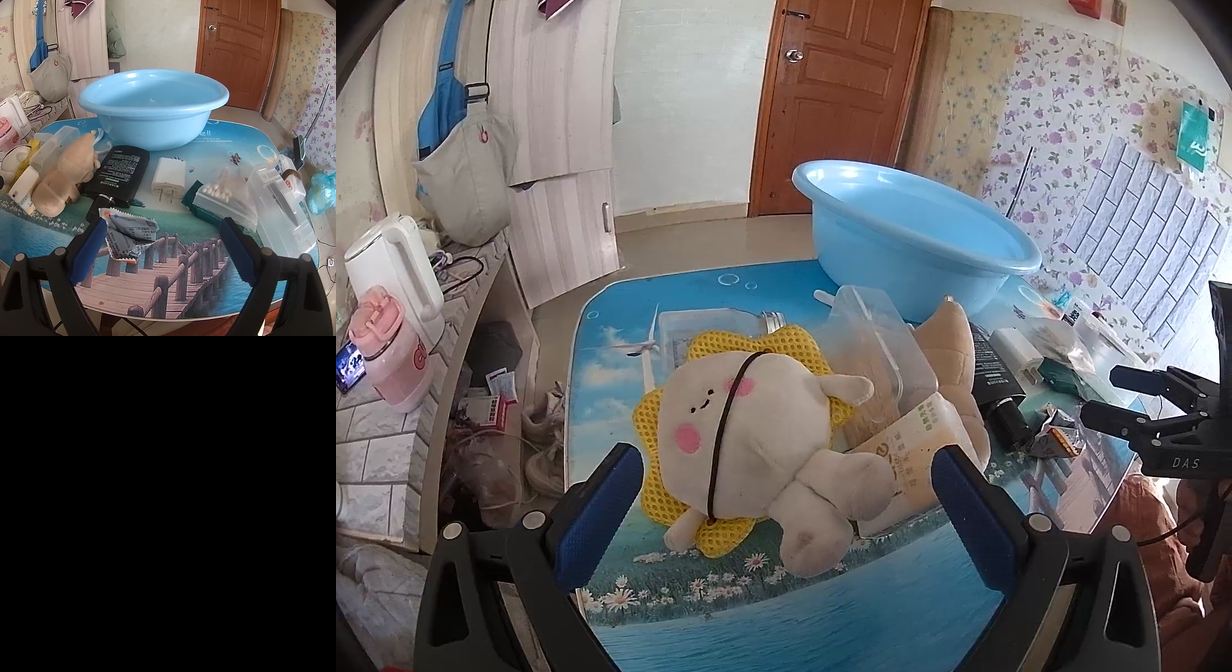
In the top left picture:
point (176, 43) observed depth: 1.17m
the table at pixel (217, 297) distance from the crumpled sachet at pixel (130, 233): 0.11m
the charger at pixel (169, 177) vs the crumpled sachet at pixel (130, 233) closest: The crumpled sachet
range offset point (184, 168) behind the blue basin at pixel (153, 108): 0.04m
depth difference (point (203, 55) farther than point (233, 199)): 1.10m
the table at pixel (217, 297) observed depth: 0.11m
